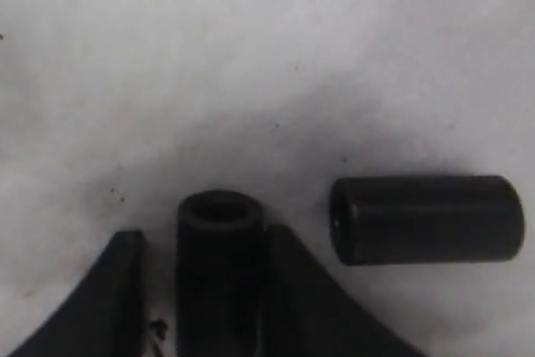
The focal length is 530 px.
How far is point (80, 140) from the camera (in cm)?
10.9
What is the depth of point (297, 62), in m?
0.11
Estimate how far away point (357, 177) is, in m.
0.11
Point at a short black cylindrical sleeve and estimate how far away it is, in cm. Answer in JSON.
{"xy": [219, 289], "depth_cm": 10.3}
